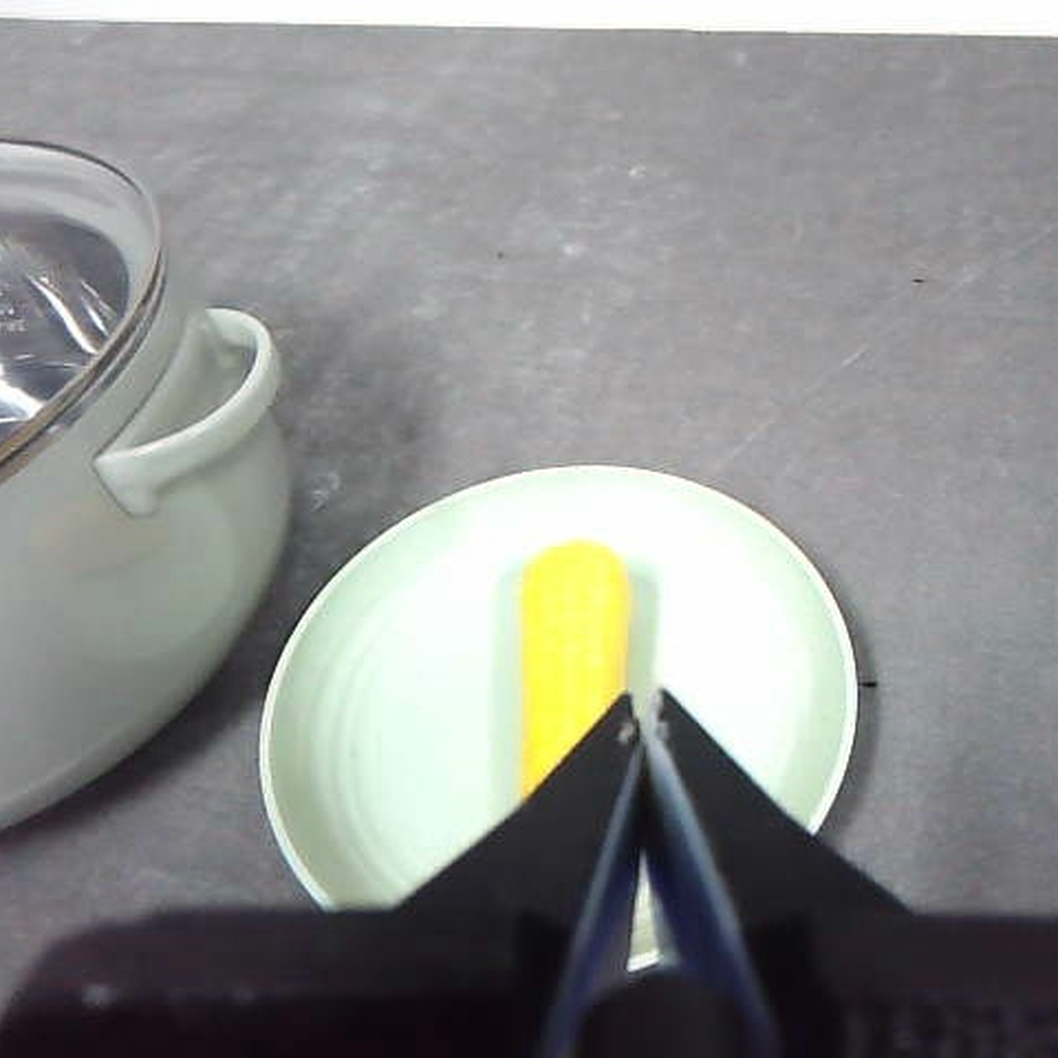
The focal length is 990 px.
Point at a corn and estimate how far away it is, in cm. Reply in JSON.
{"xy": [569, 651], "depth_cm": 33.1}
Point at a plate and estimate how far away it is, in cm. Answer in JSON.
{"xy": [384, 708], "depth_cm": 36.1}
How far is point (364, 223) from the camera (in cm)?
59.0
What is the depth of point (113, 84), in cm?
74.6
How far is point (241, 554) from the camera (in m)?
0.354
